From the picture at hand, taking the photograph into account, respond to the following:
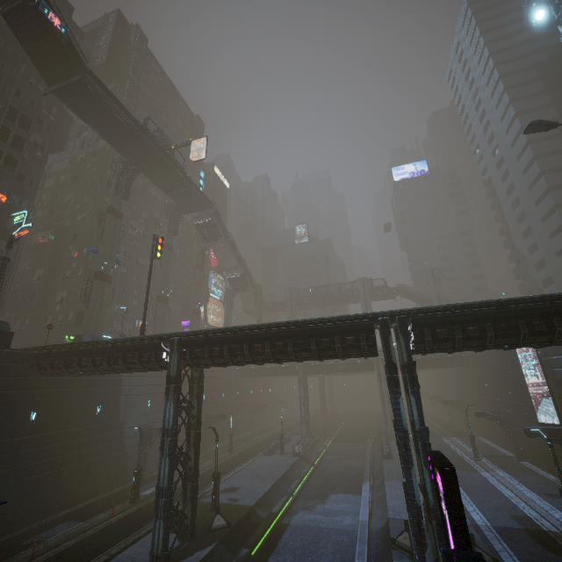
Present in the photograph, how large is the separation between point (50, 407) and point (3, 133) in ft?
97.9

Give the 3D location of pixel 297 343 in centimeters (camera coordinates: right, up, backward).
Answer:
(92, -355, -1591)

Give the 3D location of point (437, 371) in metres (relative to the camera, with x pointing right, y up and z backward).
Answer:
(36.19, -20.98, -64.88)

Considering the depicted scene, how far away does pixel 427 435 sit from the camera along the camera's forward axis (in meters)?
13.1

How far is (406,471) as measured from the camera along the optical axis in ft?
42.6

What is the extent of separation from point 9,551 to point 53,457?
6.04 meters

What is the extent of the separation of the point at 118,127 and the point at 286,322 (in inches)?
1325

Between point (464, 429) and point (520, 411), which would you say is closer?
point (520, 411)

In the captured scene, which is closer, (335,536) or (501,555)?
(501,555)

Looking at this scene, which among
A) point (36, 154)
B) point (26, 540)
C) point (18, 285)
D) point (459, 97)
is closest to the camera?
point (26, 540)

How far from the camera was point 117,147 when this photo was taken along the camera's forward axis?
36.2 metres

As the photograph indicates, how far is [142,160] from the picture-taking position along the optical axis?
124 feet

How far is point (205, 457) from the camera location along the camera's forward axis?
37500mm

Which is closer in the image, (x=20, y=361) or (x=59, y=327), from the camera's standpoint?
(x=20, y=361)

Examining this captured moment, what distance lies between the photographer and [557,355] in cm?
2264

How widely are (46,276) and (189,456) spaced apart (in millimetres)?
33742

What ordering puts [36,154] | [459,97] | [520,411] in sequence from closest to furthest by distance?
[520,411] < [36,154] < [459,97]

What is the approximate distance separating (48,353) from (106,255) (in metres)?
16.6

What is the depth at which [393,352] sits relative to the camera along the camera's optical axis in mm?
14617

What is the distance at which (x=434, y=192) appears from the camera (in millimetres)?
78750

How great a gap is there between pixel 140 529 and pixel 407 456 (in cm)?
1864

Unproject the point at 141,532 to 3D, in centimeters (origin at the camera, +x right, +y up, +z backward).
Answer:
(-918, -1659, -1853)

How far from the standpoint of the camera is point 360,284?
61812 mm
